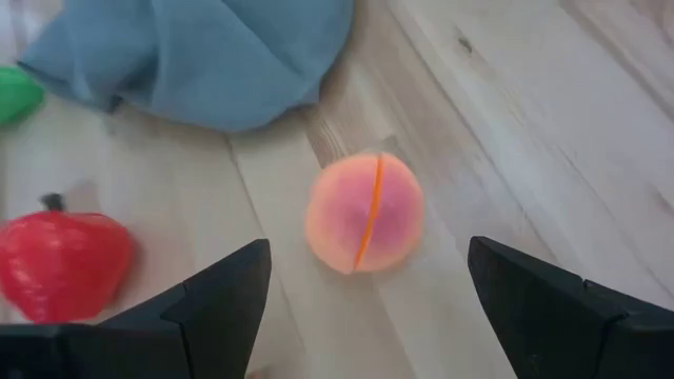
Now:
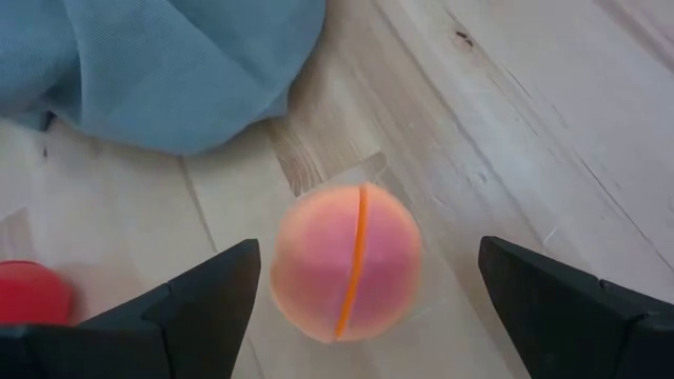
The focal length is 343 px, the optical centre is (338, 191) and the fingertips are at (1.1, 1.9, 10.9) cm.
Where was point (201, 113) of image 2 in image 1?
[250, 97]
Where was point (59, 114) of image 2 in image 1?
[128, 98]
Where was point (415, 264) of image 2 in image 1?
[418, 215]
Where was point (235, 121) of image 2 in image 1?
[276, 105]
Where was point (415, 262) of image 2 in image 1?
[418, 213]
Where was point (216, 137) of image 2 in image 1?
[258, 119]
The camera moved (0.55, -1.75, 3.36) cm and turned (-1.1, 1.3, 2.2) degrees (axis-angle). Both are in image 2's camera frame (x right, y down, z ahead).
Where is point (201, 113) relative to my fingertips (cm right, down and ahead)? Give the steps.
In image 1: (250, 97)
Lens distortion: small
With the camera's turn undone = (250, 97) rotated by (1.1, -1.3, -2.2) degrees = (237, 93)
Disparity in x = 237 - 201 = 36 px
Pixels from centre = 237 - 338 = -101 px
Depth = (focal length * move right - pixels from centre * move ahead) / disparity = (343 * 0.55 - (-101) * 3.36) / 36 = (188.65 - (-339.36)) / 36 = 528.01 / 36 = 14.7 cm
Right of the camera = (x - centre x) * depth / focal length = (201 - 338) * 14.7 / 343 = -5.9 cm
Down from the camera = (y - centre y) * depth / focal length = (113 - 191) * 14.7 / 343 = -3.3 cm
Offset = (right, down, depth) - fingertips = (-5.9, -3.3, 14.7) - (1.1, 1.9, 10.9) = (-7.0, -5.2, 3.8) cm
Would the fingertips close on that exact spot? no
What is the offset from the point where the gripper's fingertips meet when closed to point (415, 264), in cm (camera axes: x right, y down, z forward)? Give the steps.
In image 1: (418, 215)
Lens distortion: small
With the camera's turn undone = (418, 215) rotated by (1.1, -1.3, -2.2) degrees = (410, 205)
Disparity in y = 205 - 264 = -59 px
Pixels from centre = 205 - 191 = 14 px
Depth = (focal length * move down - pixels from centre * move ahead) / disparity = (343 * (-1.75) - 14 * 3.36) / (-59) = (-600.25 - 47.04) / (-59) = -647.29 / (-59) = 11.0 cm
Right of the camera = (x - centre x) * depth / focal length = (415 - 338) * 11.0 / 343 = 2.5 cm
Down from the camera = (y - centre y) * depth / focal length = (264 - 191) * 11.0 / 343 = 2.3 cm
Offset = (right, down, depth) - fingertips = (2.5, 2.3, 11.0) - (1.1, 1.9, 10.9) = (1.4, 0.4, 0.1) cm
Would the fingertips close on that exact spot? yes
